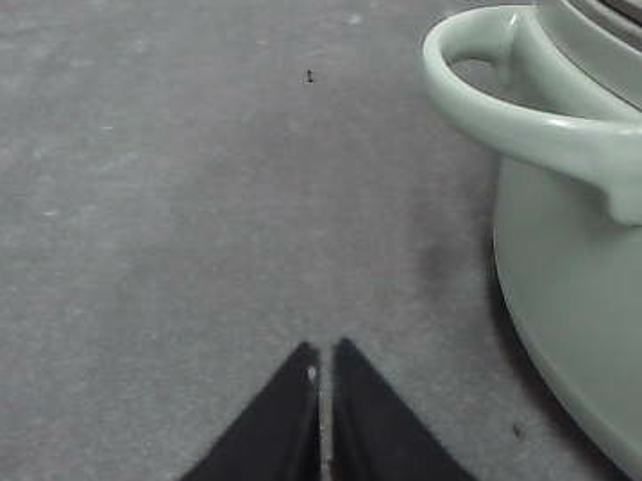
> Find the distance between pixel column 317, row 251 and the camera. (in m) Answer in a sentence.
Measured from the camera, pixel column 317, row 251 is 0.341 m away.
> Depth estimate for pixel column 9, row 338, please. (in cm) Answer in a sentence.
From the viewpoint of this photo, pixel column 9, row 338 is 31.0 cm away.
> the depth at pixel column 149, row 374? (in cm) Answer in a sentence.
Along the camera's viewing axis, pixel column 149, row 374 is 29.2 cm out.
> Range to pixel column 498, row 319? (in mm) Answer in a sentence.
The camera is separated from pixel column 498, row 319 by 304 mm.
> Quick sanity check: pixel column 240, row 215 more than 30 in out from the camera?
No.
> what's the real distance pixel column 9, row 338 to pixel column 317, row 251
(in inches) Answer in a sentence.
Going straight from pixel column 9, row 338 to pixel column 317, row 251 covers 4.8 in.
